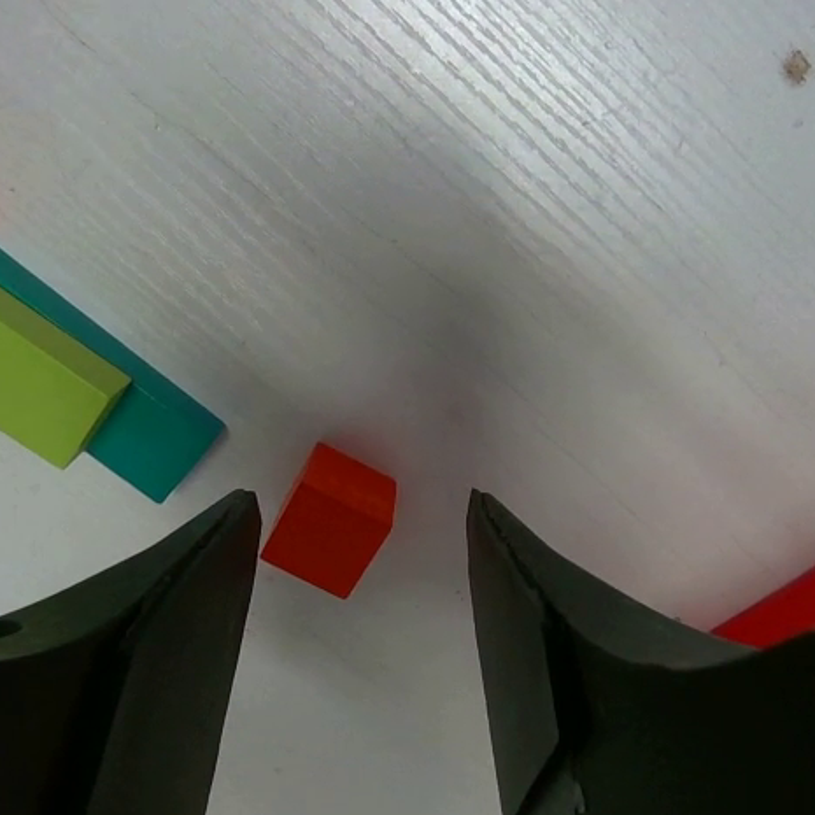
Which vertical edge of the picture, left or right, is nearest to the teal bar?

left

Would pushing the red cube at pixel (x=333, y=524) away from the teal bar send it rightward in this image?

yes

